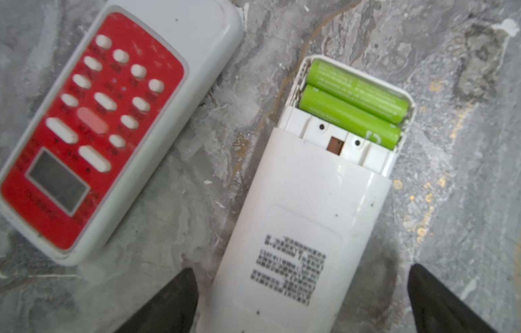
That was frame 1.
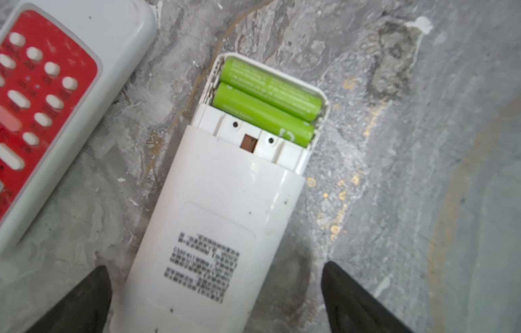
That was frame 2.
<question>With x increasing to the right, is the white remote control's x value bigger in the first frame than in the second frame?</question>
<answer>Yes</answer>
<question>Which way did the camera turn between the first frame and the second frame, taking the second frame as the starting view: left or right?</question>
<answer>Left</answer>
